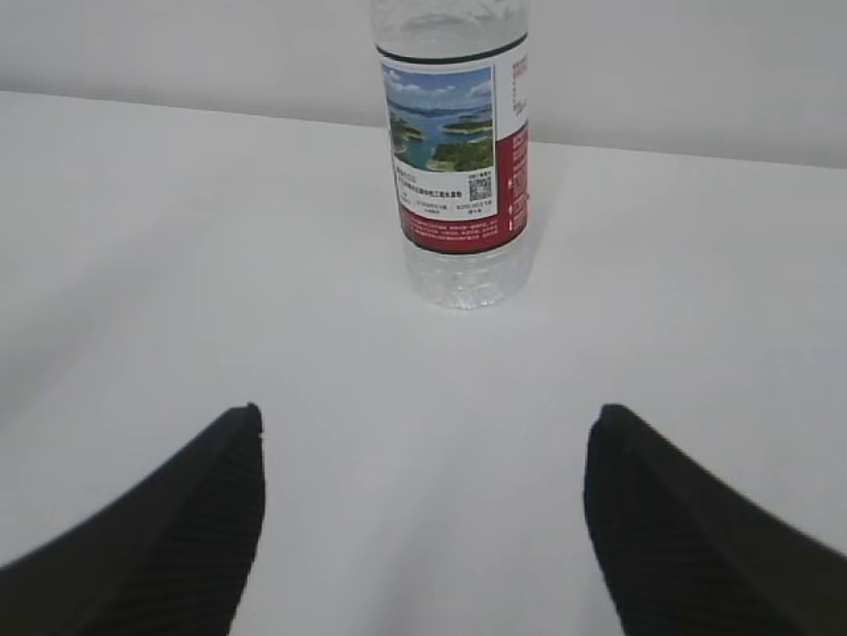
Gripper-to-bottle seen at 457,158 alignment offset, please.
19 millimeters to the right / 13 millimeters up.
